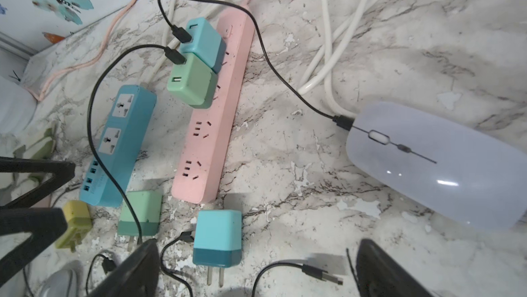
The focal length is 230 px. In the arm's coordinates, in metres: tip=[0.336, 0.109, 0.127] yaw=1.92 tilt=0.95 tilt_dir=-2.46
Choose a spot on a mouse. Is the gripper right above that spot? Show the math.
Mouse: at (448, 166)
Spot straight below the gripper: (309, 244)
Gap right in the picture: about 0.102 m
Gap up in the picture: about 0.047 m
Picture right, in the arm's axes = (cos(yaw), sin(yaw)) = (cos(1.92), sin(1.92)) = (-0.342, 0.940)
Picture up, in the arm's axes = (-sin(yaw), cos(yaw)) = (-0.940, -0.342)
Move = gap right * picture right + gap up * picture up = 0.102 * (-0.342, 0.940) + 0.047 * (-0.940, -0.342) = (-0.079, 0.080) m
Target = tip + move = (0.336, 0.109) + (-0.079, 0.080) = (0.257, 0.189) m
Distance to move = sqrt((-0.079)^2 + 0.080^2) = 0.112 m
Lined up (within 0.02 m)? 0.112 >= 0.02, so no
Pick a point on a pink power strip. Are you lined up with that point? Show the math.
Pink power strip: at (197, 178)
Spot straight below the gripper: (309, 244)
Gap right in the picture: about -0.104 m
Gap up in the picture: about 0.055 m
Picture right, in the arm's axes = (cos(yaw), sin(yaw)) = (cos(1.92), sin(1.92)) = (-0.342, 0.940)
Picture up, in the arm's axes = (-sin(yaw), cos(yaw)) = (-0.940, -0.342)
Move = gap right * picture right + gap up * picture up = -0.104 * (-0.342, 0.940) + 0.055 * (-0.940, -0.342) = (-0.016, -0.117) m
Target = tip + move = (0.336, 0.109) + (-0.016, -0.117) = (0.320, -0.008) m
Distance to move = sqrt((-0.016)^2 + (-0.117)^2) = 0.118 m
Lined up (within 0.02 m)? 0.118 >= 0.02, so no
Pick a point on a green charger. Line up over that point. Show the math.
Green charger: at (145, 201)
Spot straight below the gripper: (309, 244)
Gap right in the picture: about -0.176 m
Gap up in the picture: about 0.037 m
Picture right, in the arm's axes = (cos(yaw), sin(yaw)) = (cos(1.92), sin(1.92)) = (-0.342, 0.940)
Picture up, in the arm's axes = (-sin(yaw), cos(yaw)) = (-0.940, -0.342)
Move = gap right * picture right + gap up * picture up = -0.176 * (-0.342, 0.940) + 0.037 * (-0.940, -0.342) = (0.025, -0.178) m
Target = tip + move = (0.336, 0.109) + (0.025, -0.178) = (0.361, -0.069) m
Distance to move = sqrt(0.025^2 + (-0.178)^2) = 0.180 m
Lined up before the move (within 0.02 m)? 0.180 >= 0.02, so no
